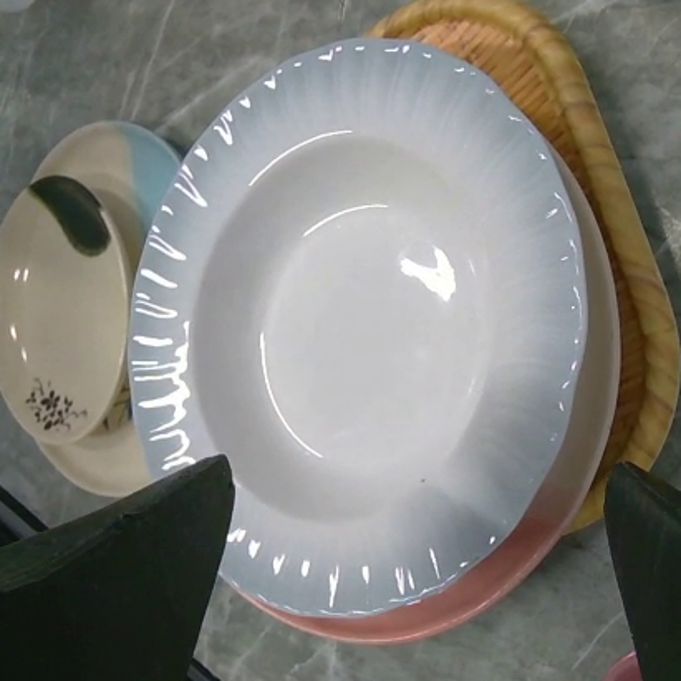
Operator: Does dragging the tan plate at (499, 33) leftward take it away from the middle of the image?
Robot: no
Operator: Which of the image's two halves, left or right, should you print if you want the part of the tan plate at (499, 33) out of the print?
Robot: left
